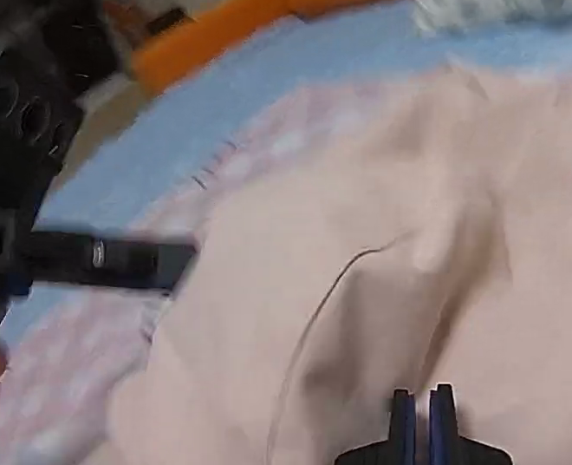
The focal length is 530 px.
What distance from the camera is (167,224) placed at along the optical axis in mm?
613

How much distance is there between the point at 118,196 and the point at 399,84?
18.16 inches

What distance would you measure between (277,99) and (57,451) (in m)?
0.600

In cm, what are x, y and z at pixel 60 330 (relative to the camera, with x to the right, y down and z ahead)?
(-25.2, 9.9, 54.2)

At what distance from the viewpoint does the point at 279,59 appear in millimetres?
1029

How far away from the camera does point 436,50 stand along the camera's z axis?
67.1 cm

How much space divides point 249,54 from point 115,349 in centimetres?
91.6

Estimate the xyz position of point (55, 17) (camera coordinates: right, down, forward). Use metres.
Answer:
(-1.384, -1.205, 2.685)

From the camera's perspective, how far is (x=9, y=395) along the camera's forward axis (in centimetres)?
49.0

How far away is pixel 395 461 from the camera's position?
97 millimetres

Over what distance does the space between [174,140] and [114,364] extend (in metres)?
0.535

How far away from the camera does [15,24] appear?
2.578m

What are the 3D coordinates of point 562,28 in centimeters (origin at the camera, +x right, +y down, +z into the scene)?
(32.3, -26.1, 55.8)

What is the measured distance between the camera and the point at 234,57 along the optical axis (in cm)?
121.8

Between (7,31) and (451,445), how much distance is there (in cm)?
319.3

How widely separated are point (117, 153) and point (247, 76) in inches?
11.69

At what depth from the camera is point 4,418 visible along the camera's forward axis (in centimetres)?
45.9

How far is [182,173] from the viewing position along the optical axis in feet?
2.420
